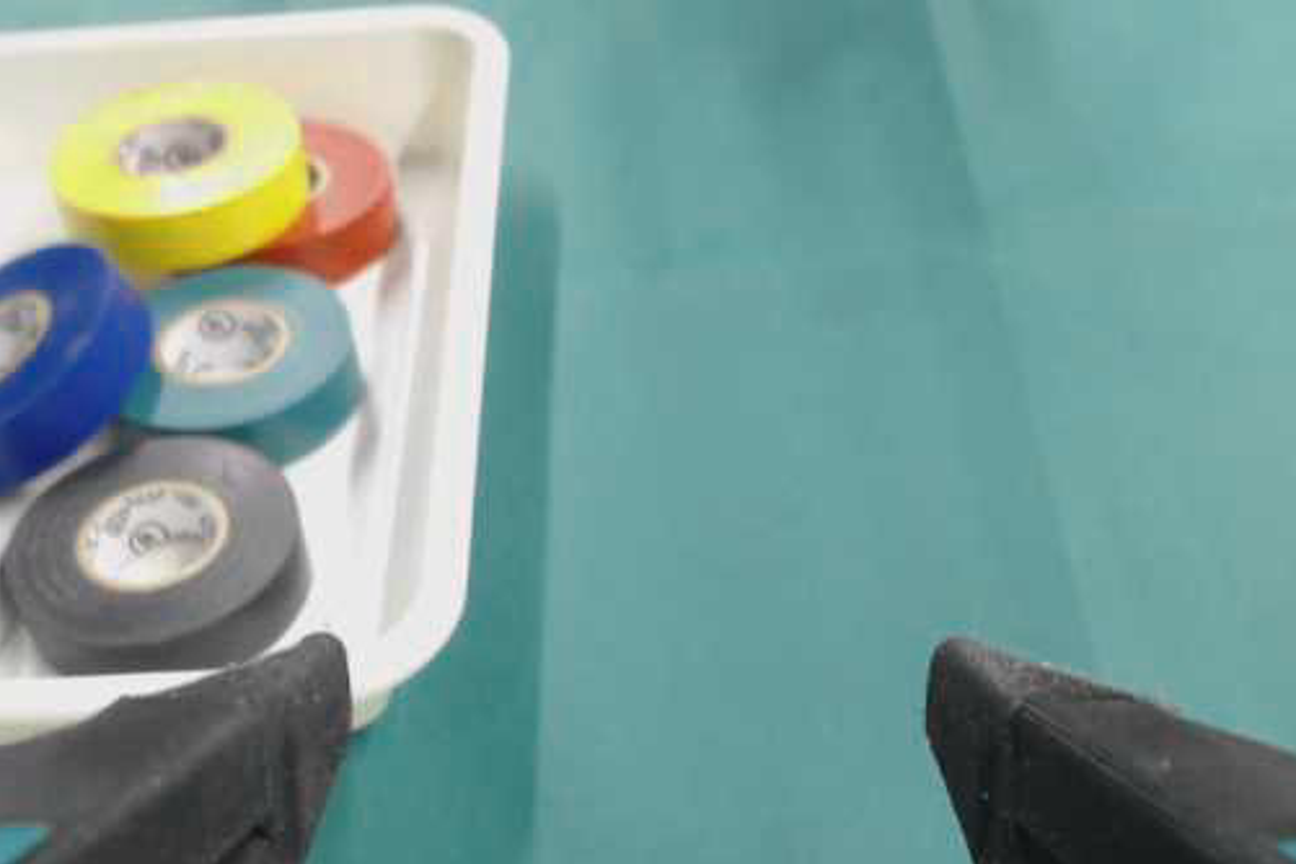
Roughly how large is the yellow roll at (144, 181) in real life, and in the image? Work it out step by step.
Physical size: about 7.1 cm
Opposite edges: (57, 194), (302, 159)
Size in pixels = sqrt((302 - 57)^2 + (194 - 159)^2) = 247 px
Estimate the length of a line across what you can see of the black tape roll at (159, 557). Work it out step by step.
Physical size: about 7.0 cm
Opposite edges: (7, 588), (299, 530)
Size in pixels = sqrt((299 - 7)^2 + (588 - 530)^2) = 298 px
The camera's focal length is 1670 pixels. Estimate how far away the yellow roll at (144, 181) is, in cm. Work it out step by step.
Distance = focal length * physical size / size in pixels = 1670 * 7.1 / 247 = 48.0 cm
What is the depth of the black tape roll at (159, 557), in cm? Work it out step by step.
Distance = focal length * physical size / size in pixels = 1670 * 7.0 / 298 = 39.2 cm
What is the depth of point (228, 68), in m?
0.54
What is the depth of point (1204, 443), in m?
0.44
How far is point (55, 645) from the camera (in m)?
0.39
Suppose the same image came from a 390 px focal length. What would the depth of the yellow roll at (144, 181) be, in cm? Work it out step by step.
Distance = focal length * physical size / size in pixels = 390 * 7.1 / 247 = 11.2 cm
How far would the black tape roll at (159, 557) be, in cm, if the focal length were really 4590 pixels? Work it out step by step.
Distance = focal length * physical size / size in pixels = 4590 * 7.0 / 298 = 107.8 cm
